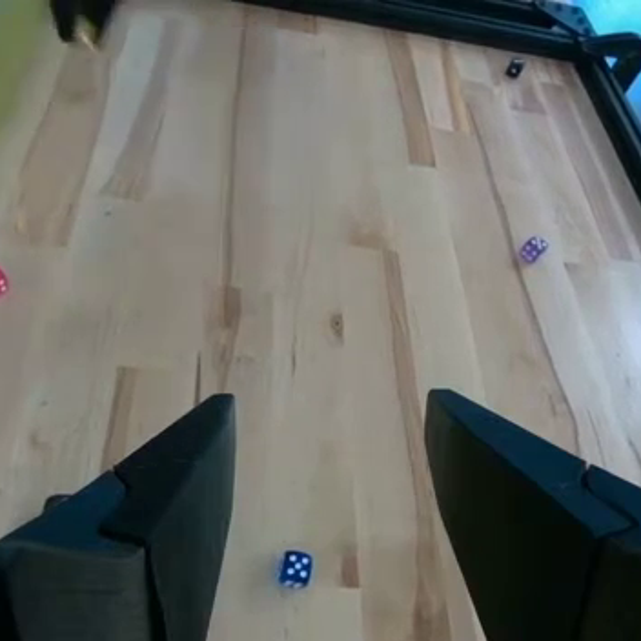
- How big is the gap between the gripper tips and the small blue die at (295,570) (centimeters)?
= 19.1
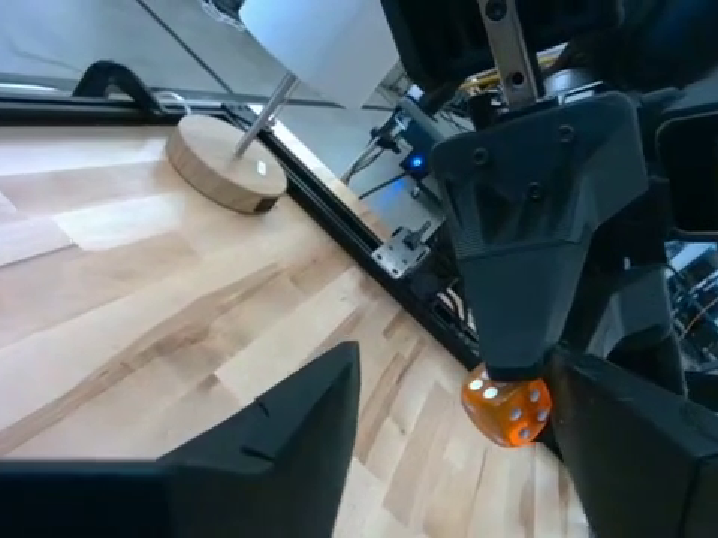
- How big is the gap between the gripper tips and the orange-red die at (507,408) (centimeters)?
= 1.7
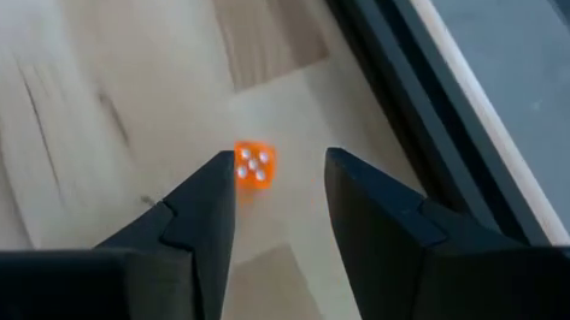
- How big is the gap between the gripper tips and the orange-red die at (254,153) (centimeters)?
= 2.9
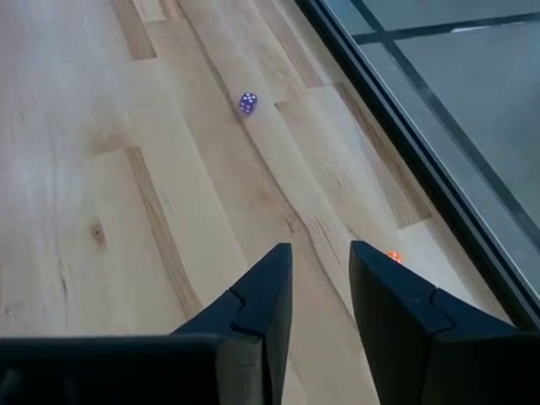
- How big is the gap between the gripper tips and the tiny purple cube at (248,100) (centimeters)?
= 25.9
